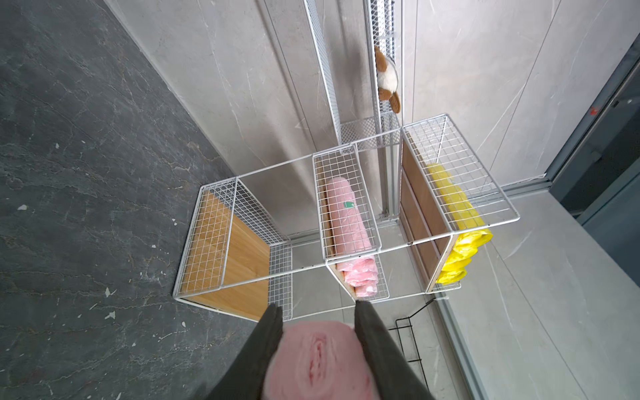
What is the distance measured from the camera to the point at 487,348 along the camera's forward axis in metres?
0.56

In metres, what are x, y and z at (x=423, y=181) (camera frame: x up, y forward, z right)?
(0.014, 0.351, 0.163)

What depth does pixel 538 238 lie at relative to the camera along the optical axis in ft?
2.23

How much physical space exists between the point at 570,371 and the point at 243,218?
0.83m

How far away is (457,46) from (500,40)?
0.09 m

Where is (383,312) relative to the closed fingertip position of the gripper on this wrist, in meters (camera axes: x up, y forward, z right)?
(-0.293, 0.584, 0.195)

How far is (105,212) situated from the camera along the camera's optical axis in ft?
0.89

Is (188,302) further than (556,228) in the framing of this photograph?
No

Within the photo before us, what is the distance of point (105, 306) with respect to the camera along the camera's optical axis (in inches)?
9.83

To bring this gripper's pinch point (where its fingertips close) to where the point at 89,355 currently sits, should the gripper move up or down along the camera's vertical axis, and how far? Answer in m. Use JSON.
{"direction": "down", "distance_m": 0.107}

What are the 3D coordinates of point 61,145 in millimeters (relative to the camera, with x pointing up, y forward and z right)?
(47, 244, -282)

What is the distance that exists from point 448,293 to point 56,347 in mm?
778

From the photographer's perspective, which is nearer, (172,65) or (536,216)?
(172,65)

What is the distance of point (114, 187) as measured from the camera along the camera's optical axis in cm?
28.8

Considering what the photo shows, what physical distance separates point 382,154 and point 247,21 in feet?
1.39

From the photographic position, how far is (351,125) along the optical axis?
52.5 cm

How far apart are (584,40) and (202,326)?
35.31 inches

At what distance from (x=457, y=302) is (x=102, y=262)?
0.78 meters

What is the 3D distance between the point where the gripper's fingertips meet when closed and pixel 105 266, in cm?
29.9

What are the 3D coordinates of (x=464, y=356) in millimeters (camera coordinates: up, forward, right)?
(-378, 546, 355)

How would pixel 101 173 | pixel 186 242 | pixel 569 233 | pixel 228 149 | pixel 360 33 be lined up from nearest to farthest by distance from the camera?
pixel 101 173, pixel 186 242, pixel 360 33, pixel 228 149, pixel 569 233

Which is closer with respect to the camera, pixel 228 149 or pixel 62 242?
pixel 62 242

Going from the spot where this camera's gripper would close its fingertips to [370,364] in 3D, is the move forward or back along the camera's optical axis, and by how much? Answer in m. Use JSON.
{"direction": "back", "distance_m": 0.025}

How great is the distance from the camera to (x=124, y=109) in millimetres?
326

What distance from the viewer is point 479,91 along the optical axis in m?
0.52

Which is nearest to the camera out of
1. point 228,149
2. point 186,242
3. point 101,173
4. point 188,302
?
point 101,173

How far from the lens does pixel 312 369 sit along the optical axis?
0.08 m
